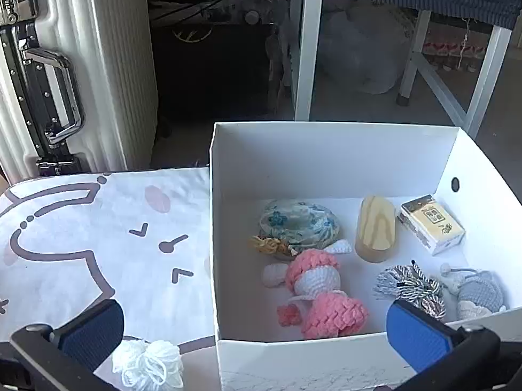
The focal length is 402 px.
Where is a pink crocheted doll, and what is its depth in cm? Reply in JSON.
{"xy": [323, 291], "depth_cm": 35.1}
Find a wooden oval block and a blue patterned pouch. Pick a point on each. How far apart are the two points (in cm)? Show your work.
Wooden oval block: pixel (375, 229), depth ≈ 43.4 cm
Blue patterned pouch: pixel (299, 219), depth ≈ 42.9 cm
Difference in the image plane ≈ 8.7 cm
Depth difference = 43.4 - 42.9 = 0.5 cm
Total distance = sqrt(difference in the image plane^2 + depth difference^2) = sqrt(8.7^2 + 0.5^2) = 8.7 cm
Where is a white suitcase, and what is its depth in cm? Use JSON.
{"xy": [53, 45], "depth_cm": 38.2}
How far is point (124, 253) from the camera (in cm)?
40.1
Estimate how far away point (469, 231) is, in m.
0.401
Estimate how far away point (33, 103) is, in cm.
42.5
